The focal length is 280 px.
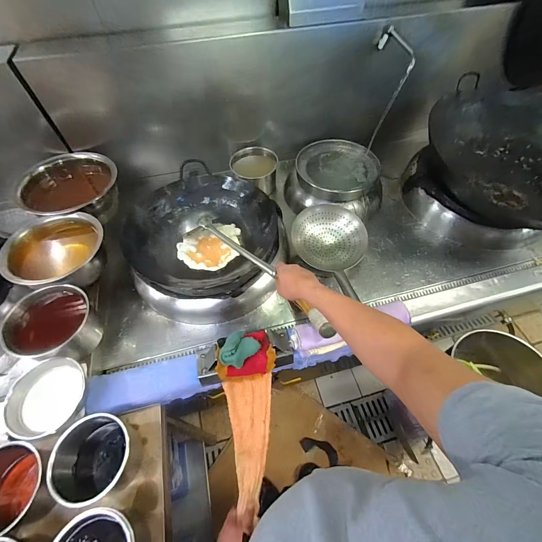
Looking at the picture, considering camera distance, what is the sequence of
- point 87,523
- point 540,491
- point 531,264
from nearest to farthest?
point 540,491 < point 87,523 < point 531,264

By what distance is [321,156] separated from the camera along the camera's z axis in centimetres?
109.7

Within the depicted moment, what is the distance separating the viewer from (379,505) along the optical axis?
0.766 ft

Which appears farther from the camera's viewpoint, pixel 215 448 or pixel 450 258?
pixel 215 448

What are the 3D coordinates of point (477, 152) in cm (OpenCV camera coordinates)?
(82.3, -47.0, 111.8)

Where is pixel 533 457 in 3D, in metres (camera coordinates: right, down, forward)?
(0.170, 0.121, 0.182)

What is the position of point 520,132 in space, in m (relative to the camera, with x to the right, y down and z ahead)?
(1.012, -0.564, 1.141)

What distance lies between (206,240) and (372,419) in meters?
1.16

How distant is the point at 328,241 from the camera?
101.2cm

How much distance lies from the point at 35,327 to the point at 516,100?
1.94 meters

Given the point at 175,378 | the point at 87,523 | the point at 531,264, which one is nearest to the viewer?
the point at 87,523

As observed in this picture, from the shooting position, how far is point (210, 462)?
127.2cm

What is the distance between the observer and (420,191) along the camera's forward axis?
1100 mm

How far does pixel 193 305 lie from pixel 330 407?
3.059 ft

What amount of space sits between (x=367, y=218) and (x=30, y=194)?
1.20m

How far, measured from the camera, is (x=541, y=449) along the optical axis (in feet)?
0.60

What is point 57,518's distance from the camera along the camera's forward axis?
0.61 meters

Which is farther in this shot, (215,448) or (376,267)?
(215,448)

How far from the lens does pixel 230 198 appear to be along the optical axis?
0.94 meters

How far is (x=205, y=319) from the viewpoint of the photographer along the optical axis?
0.90 meters

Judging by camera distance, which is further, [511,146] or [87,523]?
[511,146]

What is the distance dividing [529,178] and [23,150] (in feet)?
6.55

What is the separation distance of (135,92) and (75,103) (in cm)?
21.2
